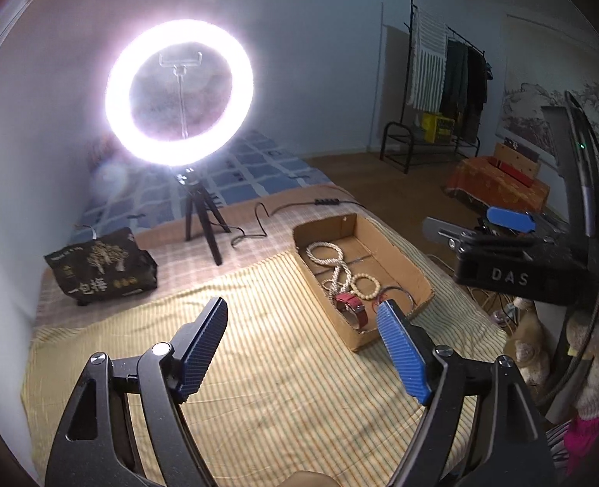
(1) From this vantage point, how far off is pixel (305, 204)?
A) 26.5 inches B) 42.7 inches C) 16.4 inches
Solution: A)
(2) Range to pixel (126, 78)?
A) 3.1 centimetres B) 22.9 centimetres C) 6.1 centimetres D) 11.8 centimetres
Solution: B)
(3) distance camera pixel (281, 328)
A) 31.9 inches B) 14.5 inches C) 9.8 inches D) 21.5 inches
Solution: B)
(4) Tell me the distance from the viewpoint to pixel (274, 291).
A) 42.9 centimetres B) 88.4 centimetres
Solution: A)
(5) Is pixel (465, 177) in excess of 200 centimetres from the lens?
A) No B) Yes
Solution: A)
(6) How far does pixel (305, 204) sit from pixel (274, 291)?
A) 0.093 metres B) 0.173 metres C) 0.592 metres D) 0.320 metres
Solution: D)
